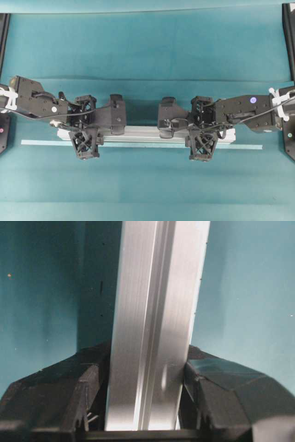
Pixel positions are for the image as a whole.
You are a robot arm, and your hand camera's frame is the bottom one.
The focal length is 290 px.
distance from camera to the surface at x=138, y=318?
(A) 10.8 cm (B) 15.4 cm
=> A
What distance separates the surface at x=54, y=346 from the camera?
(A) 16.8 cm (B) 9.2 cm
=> A
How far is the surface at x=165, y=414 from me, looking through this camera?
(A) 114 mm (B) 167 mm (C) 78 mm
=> A
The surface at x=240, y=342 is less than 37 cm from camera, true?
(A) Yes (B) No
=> A
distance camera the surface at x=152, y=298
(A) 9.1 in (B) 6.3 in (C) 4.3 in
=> C
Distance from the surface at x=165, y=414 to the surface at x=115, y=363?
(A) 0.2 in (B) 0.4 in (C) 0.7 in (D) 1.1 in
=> D
